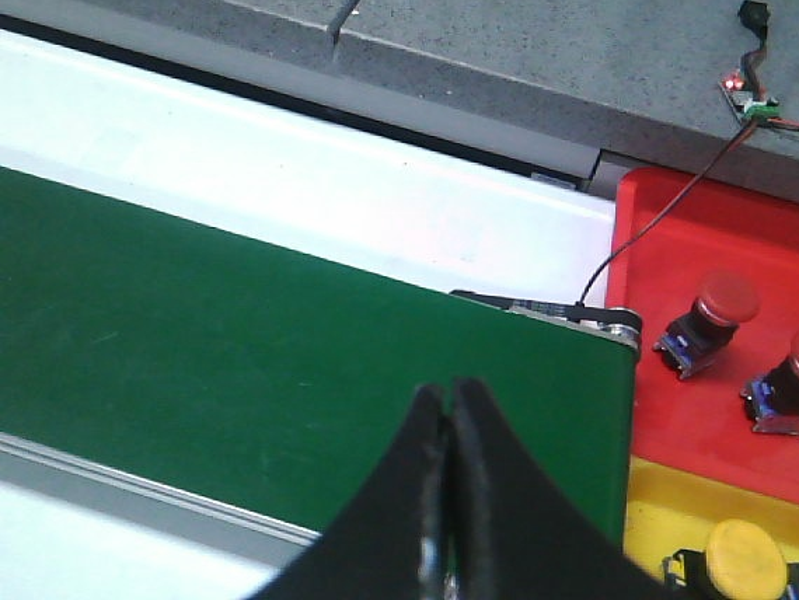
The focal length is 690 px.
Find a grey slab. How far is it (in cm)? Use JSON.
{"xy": [583, 38], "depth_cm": 55.5}
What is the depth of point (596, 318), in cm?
40.8
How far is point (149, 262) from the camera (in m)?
0.39
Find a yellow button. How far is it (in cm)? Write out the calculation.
Pixel: (746, 564)
Opposite edges: (705, 559), (782, 559)
Apparent span = 782 − 705 = 77 px
True span ≈ 3.6 cm
Depth = focal length × true span ÷ apparent span = 690 × 3.6 ÷ 77 = 32.3 cm
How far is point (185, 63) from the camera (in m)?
0.59
